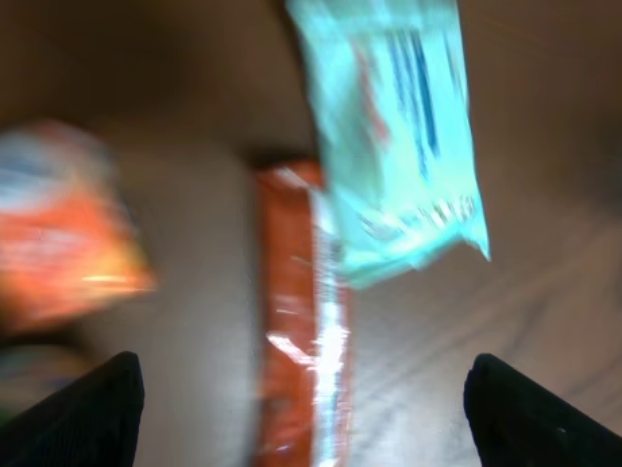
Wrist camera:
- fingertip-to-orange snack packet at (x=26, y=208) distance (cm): 14.1
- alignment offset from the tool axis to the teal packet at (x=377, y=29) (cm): 3.4 right; 6.5 up
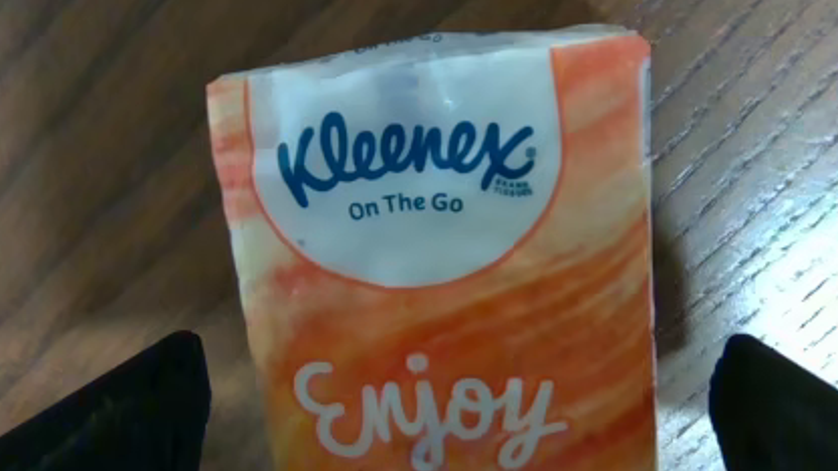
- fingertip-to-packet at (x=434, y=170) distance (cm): 4.0
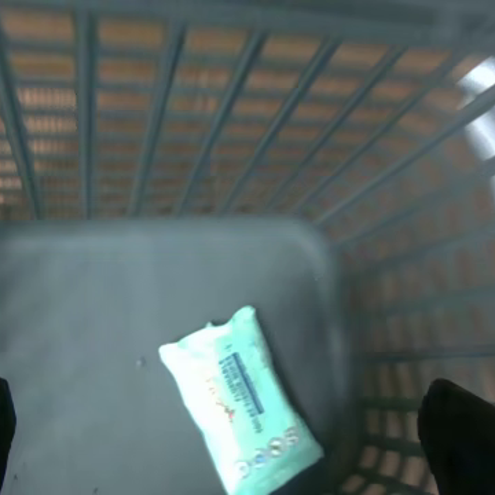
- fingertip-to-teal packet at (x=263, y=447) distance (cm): 26.4
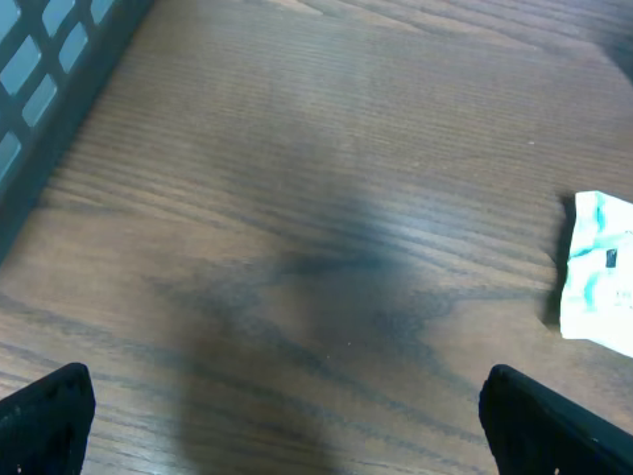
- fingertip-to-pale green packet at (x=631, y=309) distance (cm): 20.4
